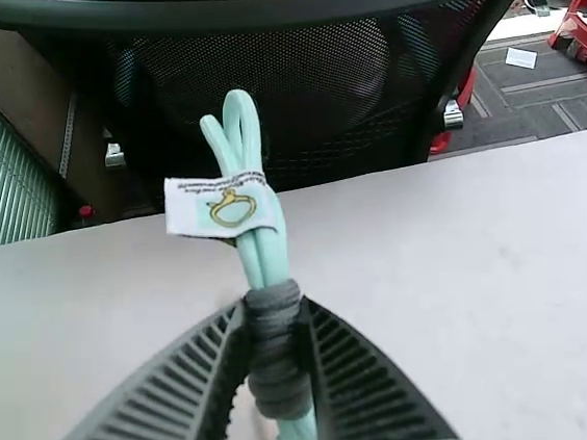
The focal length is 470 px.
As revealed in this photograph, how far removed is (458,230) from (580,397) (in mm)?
162

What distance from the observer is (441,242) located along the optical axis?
16.98 inches

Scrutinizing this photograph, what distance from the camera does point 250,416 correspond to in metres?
0.350

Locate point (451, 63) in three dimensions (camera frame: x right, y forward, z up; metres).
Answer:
(0.200, 0.608, 0.199)

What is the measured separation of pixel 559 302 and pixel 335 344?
35.0 centimetres

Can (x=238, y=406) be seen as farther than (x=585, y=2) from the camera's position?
No

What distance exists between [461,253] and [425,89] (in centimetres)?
30.5

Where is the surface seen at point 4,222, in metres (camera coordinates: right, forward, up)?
(-0.577, 0.930, -0.004)

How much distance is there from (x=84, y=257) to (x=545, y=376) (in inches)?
15.84

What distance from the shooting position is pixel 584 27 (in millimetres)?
1718

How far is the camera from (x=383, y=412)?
0.089 m

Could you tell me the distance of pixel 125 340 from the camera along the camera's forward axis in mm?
388

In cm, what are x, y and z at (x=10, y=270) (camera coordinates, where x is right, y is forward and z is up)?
(-26.3, 43.3, -4.8)

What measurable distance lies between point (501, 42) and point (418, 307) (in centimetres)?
181.2

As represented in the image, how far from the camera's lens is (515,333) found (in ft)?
1.242

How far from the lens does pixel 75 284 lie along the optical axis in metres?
0.422

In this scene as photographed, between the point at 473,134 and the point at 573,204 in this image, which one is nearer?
the point at 573,204

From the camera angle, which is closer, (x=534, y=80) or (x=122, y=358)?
(x=122, y=358)

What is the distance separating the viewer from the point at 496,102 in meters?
1.674

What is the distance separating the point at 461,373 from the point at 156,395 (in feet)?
1.053

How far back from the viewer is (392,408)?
0.090 metres

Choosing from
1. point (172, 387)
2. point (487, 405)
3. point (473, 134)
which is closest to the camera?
point (172, 387)

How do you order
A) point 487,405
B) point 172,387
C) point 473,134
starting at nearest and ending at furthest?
point 172,387 < point 487,405 < point 473,134
